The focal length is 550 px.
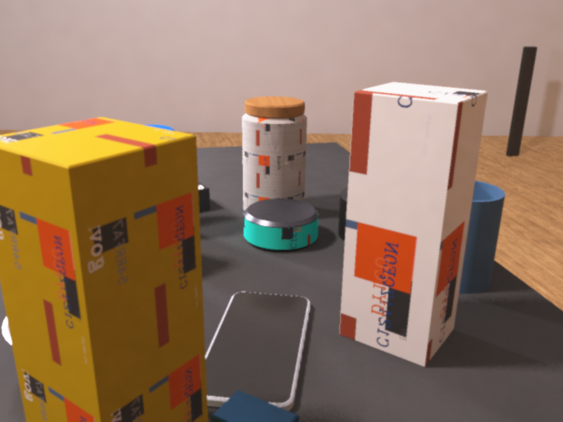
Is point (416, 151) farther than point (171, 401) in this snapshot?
Yes

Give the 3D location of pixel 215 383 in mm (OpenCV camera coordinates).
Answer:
(-45, 119, 378)

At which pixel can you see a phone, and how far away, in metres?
[258, 349], 0.416 metres

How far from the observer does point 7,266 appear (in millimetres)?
261

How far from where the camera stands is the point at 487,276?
1.708 feet

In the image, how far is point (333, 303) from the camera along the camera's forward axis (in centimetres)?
49.8

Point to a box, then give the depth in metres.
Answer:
[408, 214], 0.384 metres

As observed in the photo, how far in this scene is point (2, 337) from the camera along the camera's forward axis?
440mm

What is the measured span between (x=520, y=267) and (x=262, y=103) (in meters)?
1.64

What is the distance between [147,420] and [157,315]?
57 mm

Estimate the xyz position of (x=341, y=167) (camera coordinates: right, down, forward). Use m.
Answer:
(0.100, -0.073, 0.916)

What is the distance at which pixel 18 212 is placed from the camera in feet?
0.79

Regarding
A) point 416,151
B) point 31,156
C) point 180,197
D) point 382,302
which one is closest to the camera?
point 31,156

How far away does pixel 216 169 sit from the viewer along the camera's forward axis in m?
0.89

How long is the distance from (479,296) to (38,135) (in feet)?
1.35

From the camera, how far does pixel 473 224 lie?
1.619 ft

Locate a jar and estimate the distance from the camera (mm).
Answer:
[274, 149], 644 mm

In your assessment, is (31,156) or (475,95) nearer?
(31,156)

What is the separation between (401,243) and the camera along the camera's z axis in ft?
1.29

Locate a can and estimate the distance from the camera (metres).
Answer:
(281,224), 0.586 metres

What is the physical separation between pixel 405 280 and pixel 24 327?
0.25 meters
